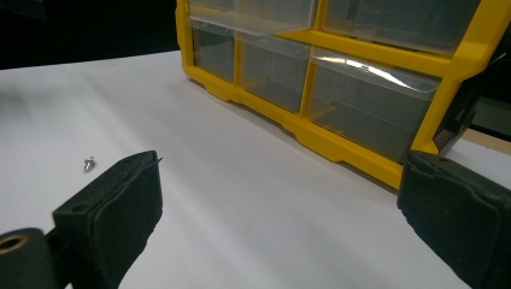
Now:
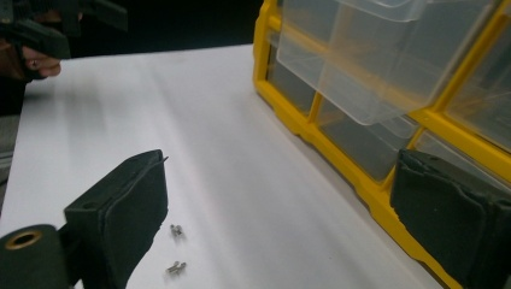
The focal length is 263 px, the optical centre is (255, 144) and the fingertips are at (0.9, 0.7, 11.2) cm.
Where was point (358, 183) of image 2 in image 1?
[283, 119]
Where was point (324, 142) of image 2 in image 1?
[250, 97]
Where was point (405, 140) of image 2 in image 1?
[304, 60]
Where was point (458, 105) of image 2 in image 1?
[329, 18]
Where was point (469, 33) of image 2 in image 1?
out of view
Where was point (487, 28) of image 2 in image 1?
out of view
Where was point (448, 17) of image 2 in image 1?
out of view
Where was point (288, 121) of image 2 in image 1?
[219, 91]
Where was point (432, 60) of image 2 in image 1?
out of view
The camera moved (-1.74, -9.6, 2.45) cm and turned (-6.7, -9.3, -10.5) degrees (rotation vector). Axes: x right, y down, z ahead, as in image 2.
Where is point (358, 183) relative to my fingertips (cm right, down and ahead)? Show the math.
Match in image 1: (283, 119)
Lens distortion: small
Without the rotation = (283, 119) rotated by (6.7, 9.3, 10.5) degrees = (335, 96)
Disparity in y = 96 - 183 = -87 px
Pixels from centre = 96 - 144 = -48 px
Depth = (focal length * move down - pixels from centre * move ahead) / disparity = (263 * (-9.6) - (-48) * 2.45) / (-87) = (-2524.8 - (-117.6)) / (-87) = -2407.2 / (-87) = 27.7 cm
Right of the camera = (x - centre x) * depth / focal length = (358 - 255) * 27.7 / 263 = 10.8 cm
Down from the camera = (y - centre y) * depth / focal length = (183 - 144) * 27.7 / 263 = 4.1 cm
From the fingertips = (right, down, depth) - fingertips = (10.8, 4.1, 27.7) - (0.9, 0.7, 11.2) = (9.9, 3.4, 16.5) cm
Between the fingers? no
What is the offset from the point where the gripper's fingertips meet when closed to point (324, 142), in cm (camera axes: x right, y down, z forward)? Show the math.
Match in image 1: (250, 97)
Lens distortion: small
Without the rotation = (250, 97) rotated by (6.7, 9.3, 10.5) degrees = (305, 68)
Disparity in y = 68 - 142 = -74 px
Pixels from centre = 68 - 144 = -76 px
Depth = (focal length * move down - pixels from centre * move ahead) / disparity = (263 * (-9.6) - (-76) * 2.45) / (-74) = (-2524.8 - (-186.2)) / (-74) = -2338.6 / (-74) = 31.6 cm
Right of the camera = (x - centre x) * depth / focal length = (324 - 255) * 31.6 / 263 = 8.3 cm
Down from the camera = (y - centre y) * depth / focal length = (142 - 144) * 31.6 / 263 = -0.2 cm
From the fingertips = (right, down, depth) - fingertips = (8.3, -0.2, 31.6) - (0.9, 0.7, 11.2) = (7.4, -0.9, 20.4) cm
Between the fingers? no
